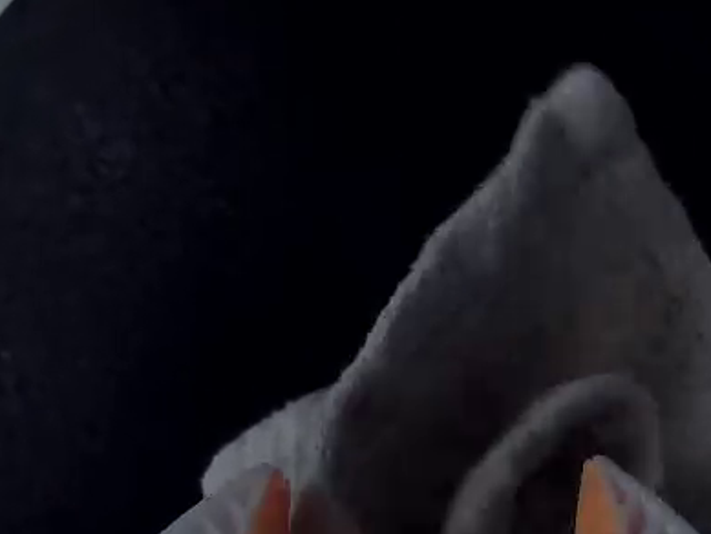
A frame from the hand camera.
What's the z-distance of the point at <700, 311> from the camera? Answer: About 155 millimetres.
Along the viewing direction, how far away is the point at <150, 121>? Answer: About 319 millimetres.
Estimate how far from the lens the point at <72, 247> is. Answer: About 314 millimetres.
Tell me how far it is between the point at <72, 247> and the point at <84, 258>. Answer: About 9 millimetres.
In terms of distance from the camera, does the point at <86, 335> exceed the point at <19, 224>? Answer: No.
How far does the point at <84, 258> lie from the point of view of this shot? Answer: About 308 millimetres.
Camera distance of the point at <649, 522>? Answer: About 115 millimetres.
